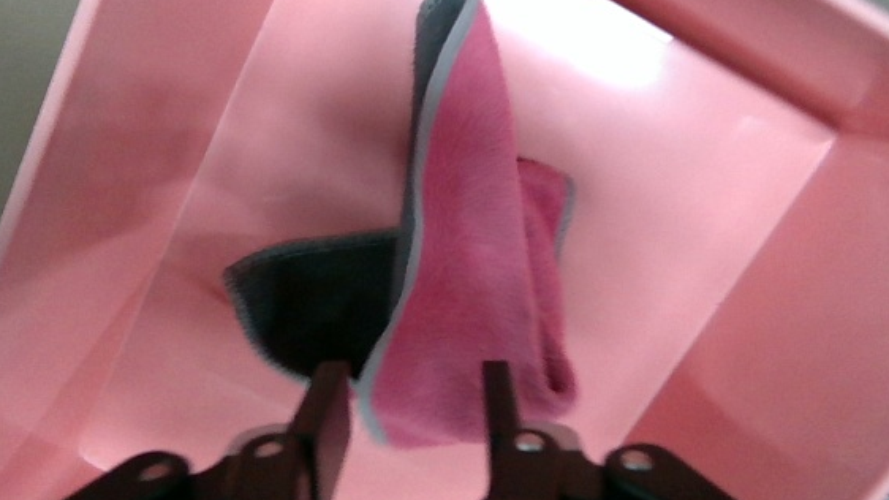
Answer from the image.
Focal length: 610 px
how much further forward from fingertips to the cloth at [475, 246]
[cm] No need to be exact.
4 centimetres
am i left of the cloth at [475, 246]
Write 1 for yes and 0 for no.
1
